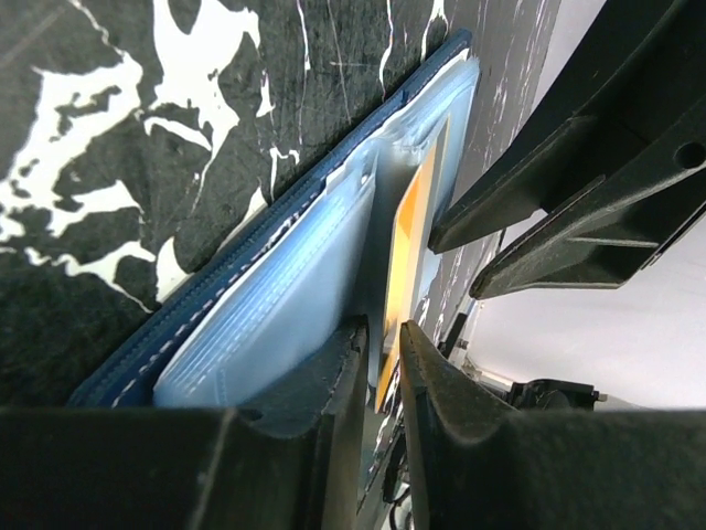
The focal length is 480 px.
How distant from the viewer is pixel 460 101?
14.6 cm

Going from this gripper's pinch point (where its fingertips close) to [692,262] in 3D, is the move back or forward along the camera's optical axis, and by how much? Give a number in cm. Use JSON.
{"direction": "forward", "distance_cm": 39.2}

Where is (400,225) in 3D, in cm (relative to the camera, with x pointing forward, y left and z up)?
(13.1, -1.3, 1.1)

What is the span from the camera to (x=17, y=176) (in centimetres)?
4.7

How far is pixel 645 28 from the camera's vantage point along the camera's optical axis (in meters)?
0.157

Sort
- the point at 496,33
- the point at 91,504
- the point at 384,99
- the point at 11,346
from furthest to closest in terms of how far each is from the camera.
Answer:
the point at 496,33 → the point at 384,99 → the point at 11,346 → the point at 91,504

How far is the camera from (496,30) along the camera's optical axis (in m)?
0.221

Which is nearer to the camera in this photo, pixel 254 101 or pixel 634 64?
pixel 254 101

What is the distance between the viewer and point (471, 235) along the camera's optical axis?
182 mm

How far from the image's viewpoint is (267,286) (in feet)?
0.268

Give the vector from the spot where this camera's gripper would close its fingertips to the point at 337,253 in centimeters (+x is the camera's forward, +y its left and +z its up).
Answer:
(-4.4, 1.2, 2.2)

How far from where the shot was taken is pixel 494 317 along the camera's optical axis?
2.375 feet

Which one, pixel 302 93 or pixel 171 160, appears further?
pixel 302 93

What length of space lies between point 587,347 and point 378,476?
1.576 ft

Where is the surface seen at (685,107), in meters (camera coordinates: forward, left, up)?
(0.157, -0.116, 0.055)

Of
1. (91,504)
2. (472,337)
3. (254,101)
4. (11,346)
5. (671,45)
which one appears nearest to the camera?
(91,504)

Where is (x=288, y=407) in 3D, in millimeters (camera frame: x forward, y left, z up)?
(79, 10, -23)

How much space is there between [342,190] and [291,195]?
14mm

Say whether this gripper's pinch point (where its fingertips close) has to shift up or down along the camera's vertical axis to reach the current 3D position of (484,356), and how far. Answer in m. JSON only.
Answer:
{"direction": "down", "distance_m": 0.132}

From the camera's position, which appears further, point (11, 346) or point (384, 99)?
point (384, 99)

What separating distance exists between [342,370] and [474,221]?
0.321 feet

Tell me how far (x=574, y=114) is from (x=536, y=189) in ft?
0.106

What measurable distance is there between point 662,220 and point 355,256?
0.425ft

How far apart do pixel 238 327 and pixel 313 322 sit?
0.029 m

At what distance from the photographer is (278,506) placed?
49 millimetres

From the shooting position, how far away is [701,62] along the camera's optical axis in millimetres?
154

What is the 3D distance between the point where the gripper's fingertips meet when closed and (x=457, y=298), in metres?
0.284
